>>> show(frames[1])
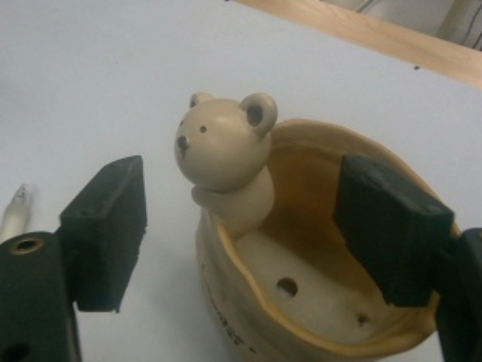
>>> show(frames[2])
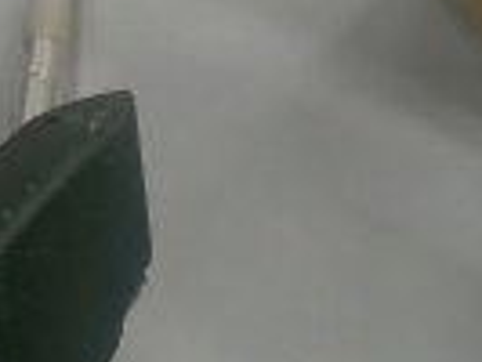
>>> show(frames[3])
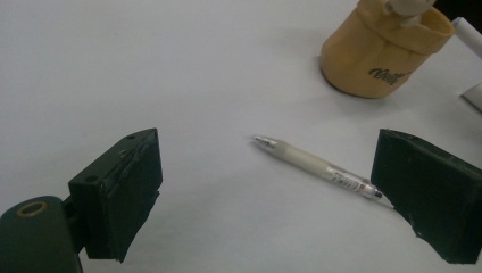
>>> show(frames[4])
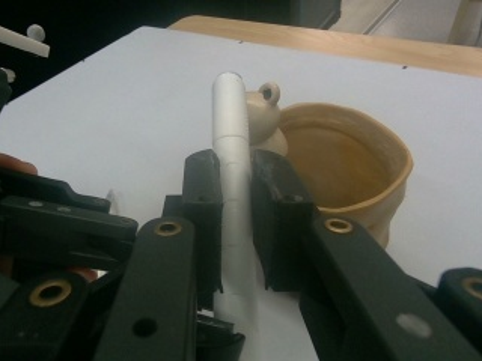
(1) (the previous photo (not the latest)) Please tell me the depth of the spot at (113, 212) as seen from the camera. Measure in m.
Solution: 0.063
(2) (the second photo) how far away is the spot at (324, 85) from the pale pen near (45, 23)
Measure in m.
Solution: 0.078
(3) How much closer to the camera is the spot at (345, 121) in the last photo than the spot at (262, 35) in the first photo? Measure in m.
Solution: 0.128
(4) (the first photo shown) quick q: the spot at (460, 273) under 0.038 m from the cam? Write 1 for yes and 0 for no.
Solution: 0
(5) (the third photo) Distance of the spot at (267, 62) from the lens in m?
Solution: 0.233
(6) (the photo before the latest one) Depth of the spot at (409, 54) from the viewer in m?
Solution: 0.199
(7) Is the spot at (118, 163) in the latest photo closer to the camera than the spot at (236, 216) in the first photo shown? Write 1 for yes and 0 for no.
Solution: 0
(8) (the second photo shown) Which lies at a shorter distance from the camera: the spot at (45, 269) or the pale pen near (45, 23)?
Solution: spot at (45, 269)
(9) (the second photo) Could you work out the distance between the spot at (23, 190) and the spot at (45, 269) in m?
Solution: 0.008
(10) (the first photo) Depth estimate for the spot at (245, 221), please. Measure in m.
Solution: 0.094
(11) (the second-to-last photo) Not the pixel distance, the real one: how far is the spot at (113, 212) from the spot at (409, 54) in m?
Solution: 0.234
